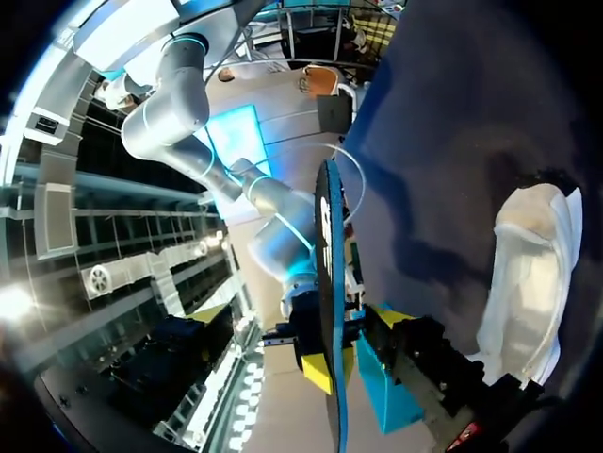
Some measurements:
quick check: pixel 294,287 or pixel 301,228 closer to cam?
A: pixel 294,287
B: pixel 301,228
A: pixel 294,287
How far does pixel 208,228 lie from the point of view of this shot?
A: 22.8 feet
B: 15.9 feet
A: 22.8 feet
Verify: pixel 330,86 has smaller depth from the camera than pixel 265,106.
A: Yes
B: No
A: Yes
Which has more distance from the camera: pixel 190,327 or pixel 288,93?
A: pixel 288,93
B: pixel 190,327
A: pixel 288,93
what's the real distance pixel 294,287 to pixel 288,93
A: 3.2 feet
B: 4.7 feet
C: 7.0 feet
C: 7.0 feet
